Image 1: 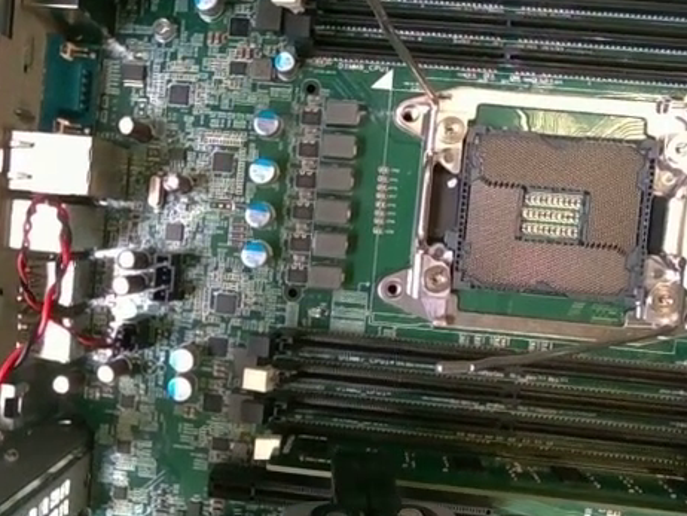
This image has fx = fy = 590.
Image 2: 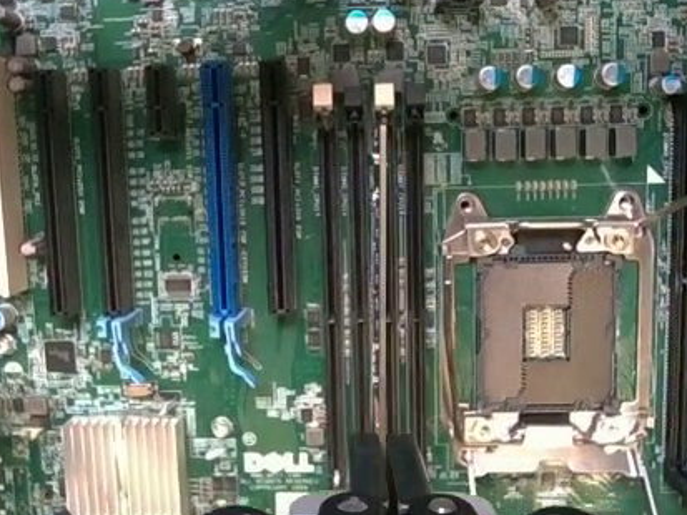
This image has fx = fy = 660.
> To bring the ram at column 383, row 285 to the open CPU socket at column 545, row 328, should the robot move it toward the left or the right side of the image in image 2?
right
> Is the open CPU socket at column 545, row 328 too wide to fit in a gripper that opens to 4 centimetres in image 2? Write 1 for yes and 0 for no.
1
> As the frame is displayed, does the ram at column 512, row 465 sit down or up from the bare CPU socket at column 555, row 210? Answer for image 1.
down
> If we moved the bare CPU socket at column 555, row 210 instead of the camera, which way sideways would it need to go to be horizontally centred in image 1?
left
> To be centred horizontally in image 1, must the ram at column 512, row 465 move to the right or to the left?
left
